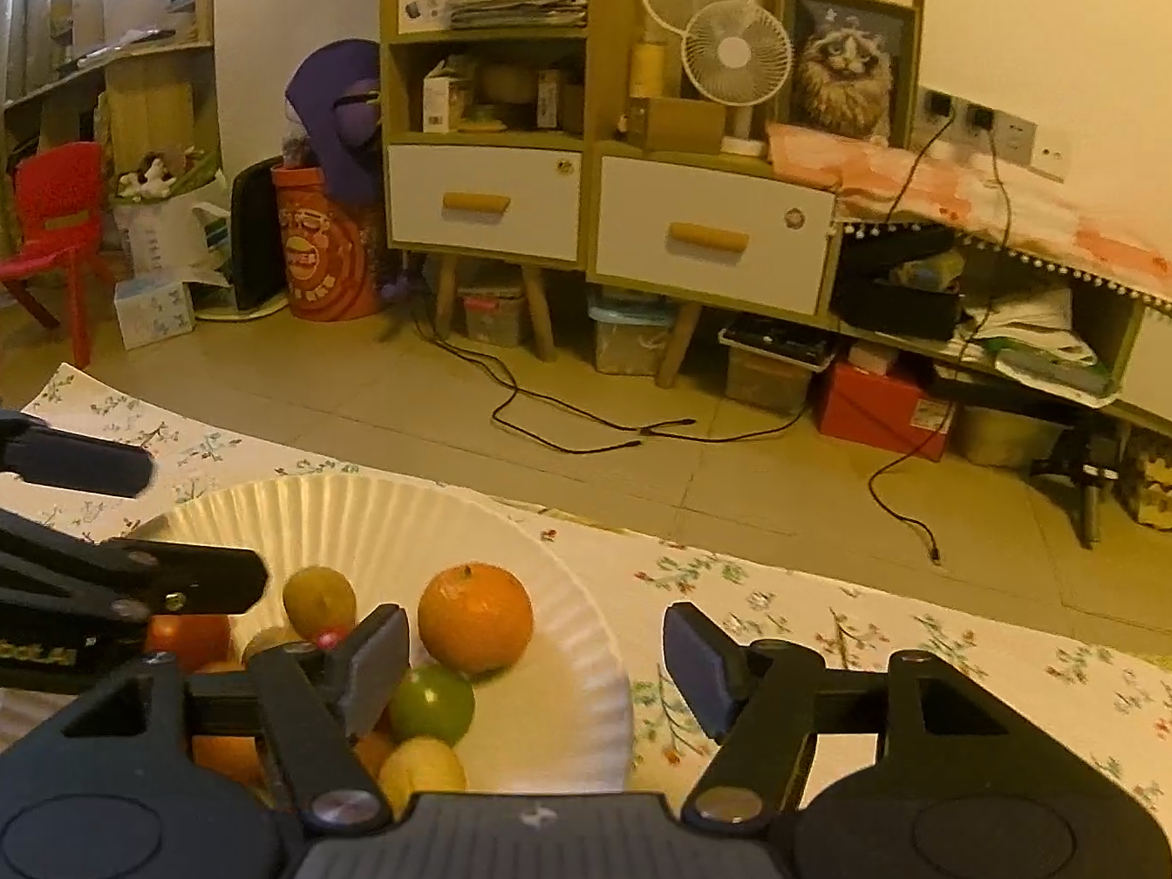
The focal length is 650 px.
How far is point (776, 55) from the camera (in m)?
0.81
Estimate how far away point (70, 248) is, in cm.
111.0
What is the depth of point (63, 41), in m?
1.46
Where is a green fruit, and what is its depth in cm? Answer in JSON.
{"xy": [432, 701], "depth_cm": 18.1}
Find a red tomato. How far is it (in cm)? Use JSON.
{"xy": [199, 637], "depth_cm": 18.6}
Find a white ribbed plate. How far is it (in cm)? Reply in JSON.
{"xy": [552, 725], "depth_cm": 18.1}
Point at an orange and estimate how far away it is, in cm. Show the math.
Pixel: (475, 622)
Edge pixels: (459, 566), (490, 670)
Size in the image = sqrt((490 - 459)**2 + (670 - 566)**2) = 109 px
Physical size ~ 3.4 cm
Distance = focal length * physical size / size in the image = 650 * 3.4 / 109 = 20.3 cm
